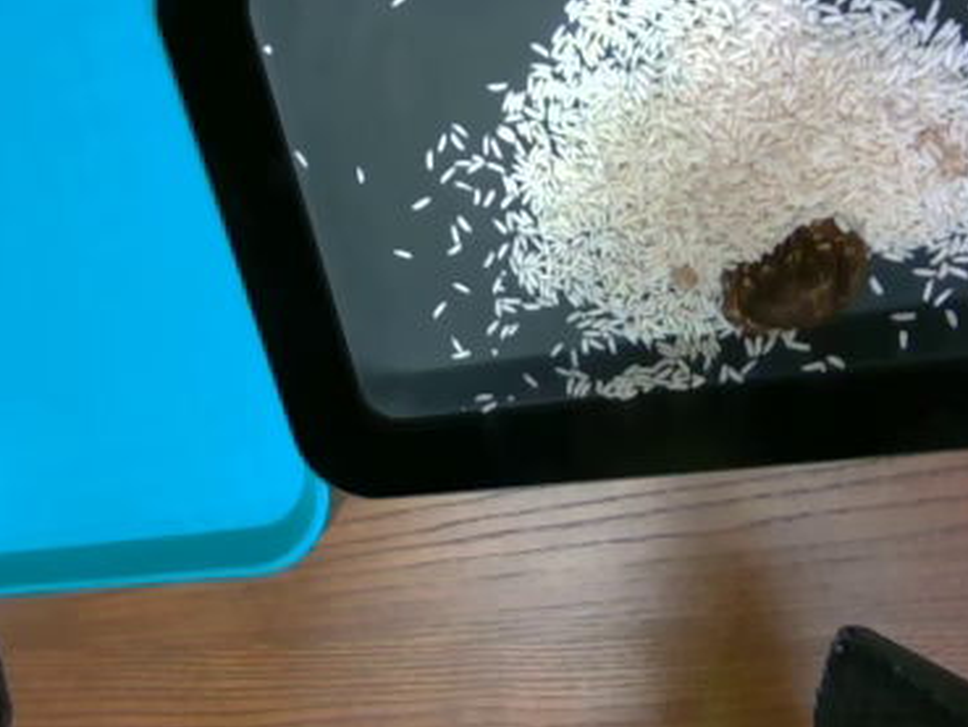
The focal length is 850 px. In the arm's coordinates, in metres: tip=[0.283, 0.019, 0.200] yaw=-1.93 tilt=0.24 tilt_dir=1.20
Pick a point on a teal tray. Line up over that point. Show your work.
Teal tray: at (132, 481)
Where the gripper would land: (564, 214)
Offset right in the picture ≈ -0.175 m
Offset up in the picture ≈ -0.131 m
Picture right, in the arm's axes = (cos(yaw), sin(yaw)) = (cos(-1.93), sin(-1.93)) = (-0.352, -0.936)
Picture up, in the arm's axes = (-sin(yaw), cos(yaw)) = (0.936, -0.352)
Move = offset right × picture right + offset up × picture up = -0.175 × (-0.352, -0.936) + (-0.131) × (0.936, -0.352) = (-0.061, 0.210) m
Target = tip + move = (0.283, 0.019) + (-0.061, 0.210) = (0.222, 0.229) m
Length of the move = √((-0.061)² + 0.210²) = 0.219 m
Lined up already (within 0.02 m)? 0.219 ≥ 0.02, so no
